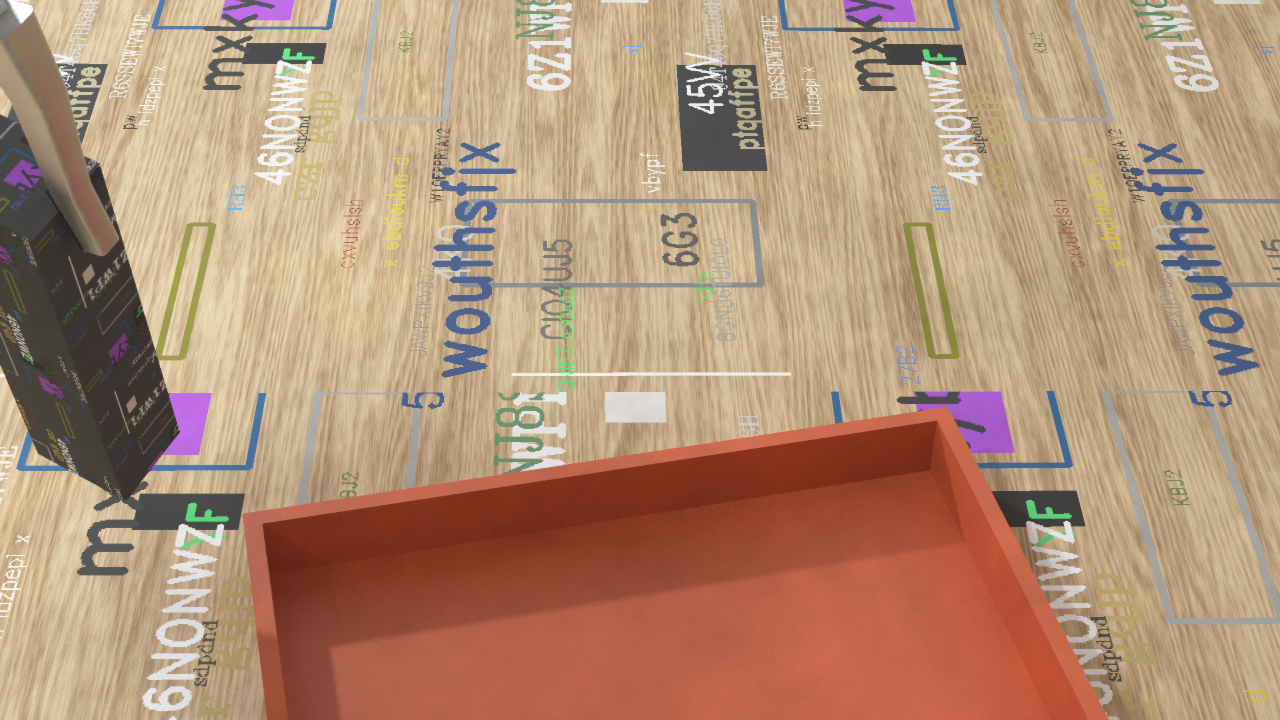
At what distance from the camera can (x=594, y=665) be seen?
831mm

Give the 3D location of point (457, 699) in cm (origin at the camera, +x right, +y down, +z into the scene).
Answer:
(-7.4, 13.7, 81.6)

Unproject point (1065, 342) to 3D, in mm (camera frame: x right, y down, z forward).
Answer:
(209, -9, 994)

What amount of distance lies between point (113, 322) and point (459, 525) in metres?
0.20

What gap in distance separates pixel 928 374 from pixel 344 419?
10.99 inches

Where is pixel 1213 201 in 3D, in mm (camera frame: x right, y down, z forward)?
(307, -85, 1084)

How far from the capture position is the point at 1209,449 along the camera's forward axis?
93.8 centimetres

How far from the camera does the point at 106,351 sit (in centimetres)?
72.9

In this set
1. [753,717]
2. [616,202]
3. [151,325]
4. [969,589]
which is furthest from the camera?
[616,202]

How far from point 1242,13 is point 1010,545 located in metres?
0.53

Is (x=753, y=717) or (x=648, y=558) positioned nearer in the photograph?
(x=753, y=717)

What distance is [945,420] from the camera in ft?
2.95

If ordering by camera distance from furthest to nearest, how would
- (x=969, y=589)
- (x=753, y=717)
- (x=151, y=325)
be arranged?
1. (x=151, y=325)
2. (x=969, y=589)
3. (x=753, y=717)

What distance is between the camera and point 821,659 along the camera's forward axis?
0.83 meters

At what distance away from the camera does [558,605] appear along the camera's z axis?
0.85 m

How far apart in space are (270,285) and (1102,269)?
0.42 metres

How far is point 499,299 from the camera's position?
3.324 ft

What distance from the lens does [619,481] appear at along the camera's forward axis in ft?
2.88

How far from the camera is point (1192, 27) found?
1217 mm

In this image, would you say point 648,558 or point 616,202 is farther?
point 616,202

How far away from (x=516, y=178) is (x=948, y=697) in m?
0.41

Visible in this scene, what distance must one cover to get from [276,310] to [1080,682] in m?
0.44
